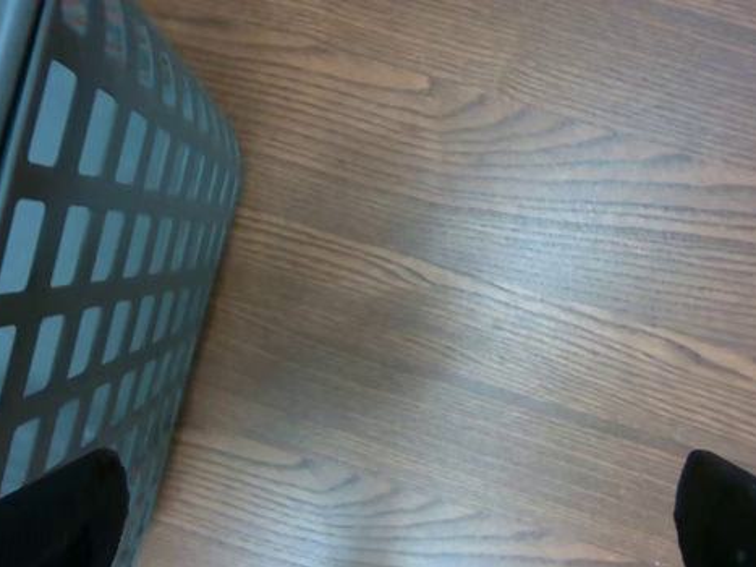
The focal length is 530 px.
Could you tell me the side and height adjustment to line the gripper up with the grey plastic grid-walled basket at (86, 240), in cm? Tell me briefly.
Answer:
I'd say 10.0 cm to the left and 1.2 cm up.
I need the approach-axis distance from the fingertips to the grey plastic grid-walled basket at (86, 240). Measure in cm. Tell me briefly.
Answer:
9.2 cm in the pointing direction.
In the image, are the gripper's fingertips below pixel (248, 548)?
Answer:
No.
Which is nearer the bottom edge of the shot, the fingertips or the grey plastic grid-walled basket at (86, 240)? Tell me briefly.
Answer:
The fingertips are closer to the bottom edge than the grey plastic grid-walled basket at (86, 240).
